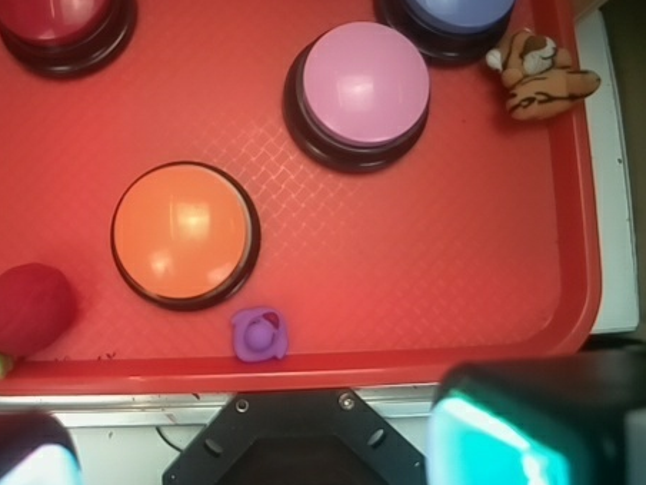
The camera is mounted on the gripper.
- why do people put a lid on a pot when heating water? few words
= It traps heat, so it boils faster
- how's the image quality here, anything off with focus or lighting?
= A bit soft, with glare on the shiny surfaces
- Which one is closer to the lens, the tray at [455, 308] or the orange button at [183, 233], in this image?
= orange button
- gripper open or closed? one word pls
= Open
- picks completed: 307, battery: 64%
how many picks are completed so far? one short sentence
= 307 picks are completed so far.
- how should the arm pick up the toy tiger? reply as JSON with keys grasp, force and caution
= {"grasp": "pinch across the body", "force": "gentle", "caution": "avoid hitting the tray rim beside it"}
